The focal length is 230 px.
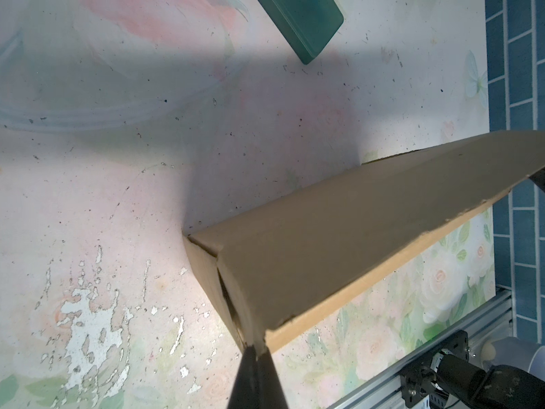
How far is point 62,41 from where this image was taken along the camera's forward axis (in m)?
0.207

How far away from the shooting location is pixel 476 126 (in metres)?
0.537

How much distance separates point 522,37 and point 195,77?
0.712 meters

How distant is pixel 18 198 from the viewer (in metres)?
0.186

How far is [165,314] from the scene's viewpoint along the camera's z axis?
238mm

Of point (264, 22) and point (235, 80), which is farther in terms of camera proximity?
point (264, 22)

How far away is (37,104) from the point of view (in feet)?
0.643

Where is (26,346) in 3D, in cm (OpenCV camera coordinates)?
(-22.6, 12.0, 18.3)

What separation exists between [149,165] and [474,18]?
679 millimetres

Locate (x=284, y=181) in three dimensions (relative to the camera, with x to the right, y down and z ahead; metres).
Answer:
(0.015, -0.027, 0.313)

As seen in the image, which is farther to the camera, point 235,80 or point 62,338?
point 235,80

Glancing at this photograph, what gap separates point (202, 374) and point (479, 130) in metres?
0.684

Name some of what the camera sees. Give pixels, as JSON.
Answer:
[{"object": "box", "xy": [343, 248]}]

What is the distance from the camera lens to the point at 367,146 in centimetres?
38.5

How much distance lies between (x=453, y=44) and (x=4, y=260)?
73.6 centimetres

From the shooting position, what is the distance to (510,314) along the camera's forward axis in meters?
0.619

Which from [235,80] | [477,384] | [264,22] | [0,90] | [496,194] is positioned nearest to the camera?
[496,194]

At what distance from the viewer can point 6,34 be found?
189mm
